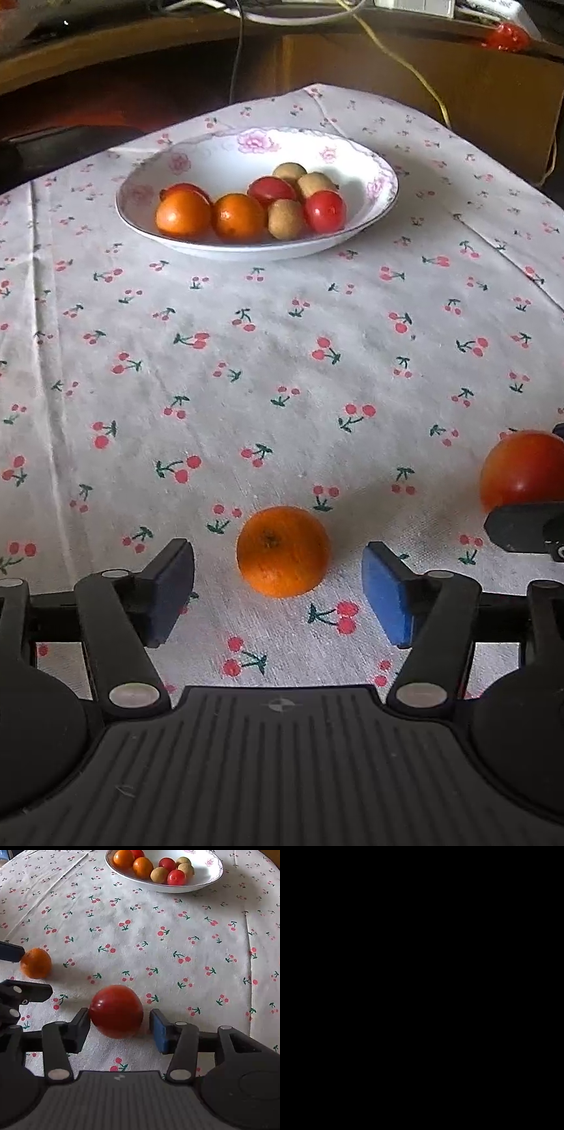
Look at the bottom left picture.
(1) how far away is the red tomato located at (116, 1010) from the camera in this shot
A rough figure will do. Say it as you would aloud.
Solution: Thirteen centimetres
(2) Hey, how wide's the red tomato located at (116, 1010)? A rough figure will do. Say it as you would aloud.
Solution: Three centimetres
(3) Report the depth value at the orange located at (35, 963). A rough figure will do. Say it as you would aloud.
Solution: Nineteen centimetres
